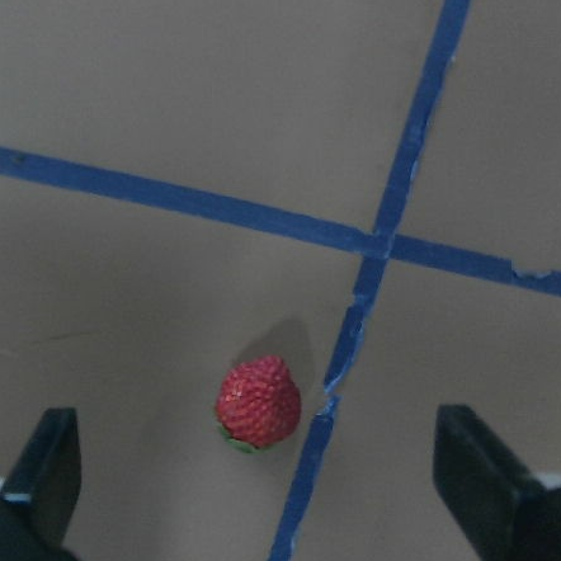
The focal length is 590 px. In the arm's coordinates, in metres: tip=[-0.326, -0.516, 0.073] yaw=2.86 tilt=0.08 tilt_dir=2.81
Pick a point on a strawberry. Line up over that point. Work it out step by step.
Strawberry: pixel (259, 395)
Where the gripper would land: (230, 337)
Error right in the image ≈ 0.007 m
Error up in the image ≈ -0.014 m
Image right, in the arm's axes = (cos(yaw), sin(yaw)) = (cos(2.86), sin(2.86)) = (-0.961, 0.278)
Image up, in the arm's axes = (-sin(yaw), cos(yaw)) = (-0.278, -0.961)
Move = error right · image right + error up · image up = 0.007 · (-0.961, 0.278) + (-0.014) · (-0.278, -0.961) = (-0.003, 0.015) m
New position = tip + move = (-0.326, -0.516) + (-0.003, 0.015) = (-0.329, -0.501) m
Distance to move = √((-0.003)² + 0.015²) = 0.015 m
Lined up already (within 0.02 m)? 0.015 < 0.02, so yes
